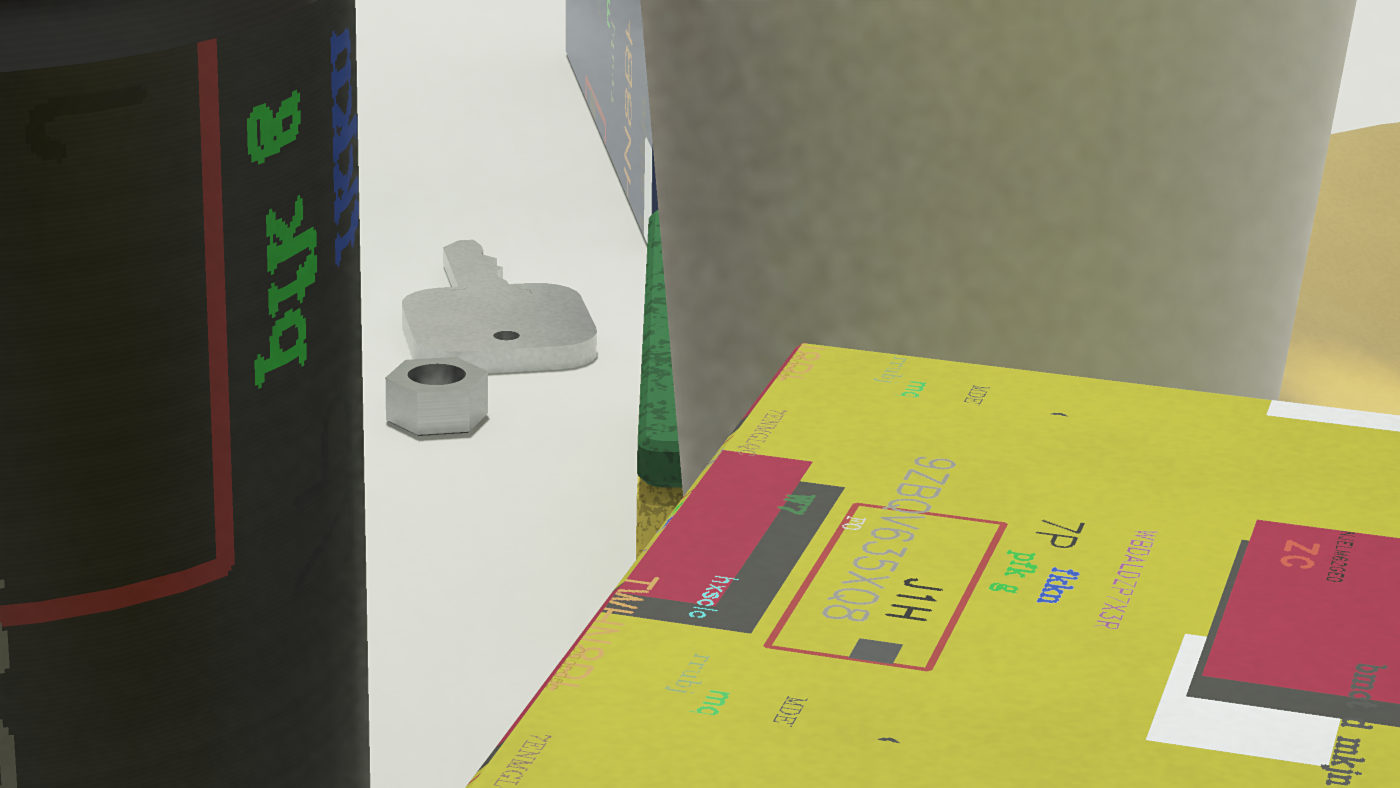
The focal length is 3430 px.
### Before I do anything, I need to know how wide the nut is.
1.4 cm, roughly.

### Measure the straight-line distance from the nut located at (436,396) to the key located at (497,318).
Roughly 3.8 cm.

